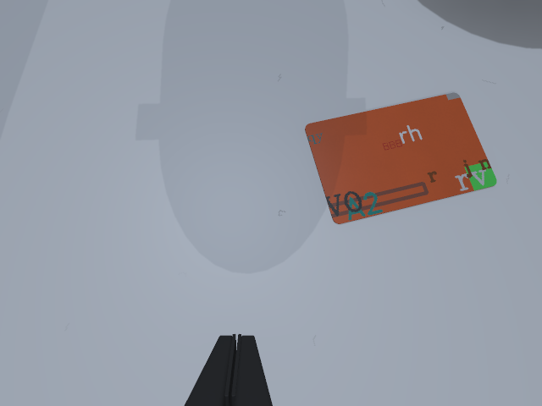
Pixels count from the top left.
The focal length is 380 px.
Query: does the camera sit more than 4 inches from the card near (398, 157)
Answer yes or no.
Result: Yes
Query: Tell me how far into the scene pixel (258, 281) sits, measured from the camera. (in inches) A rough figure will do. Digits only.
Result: 7
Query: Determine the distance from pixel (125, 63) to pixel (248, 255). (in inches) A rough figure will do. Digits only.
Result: 5
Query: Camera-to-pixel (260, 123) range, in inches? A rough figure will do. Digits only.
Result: 8
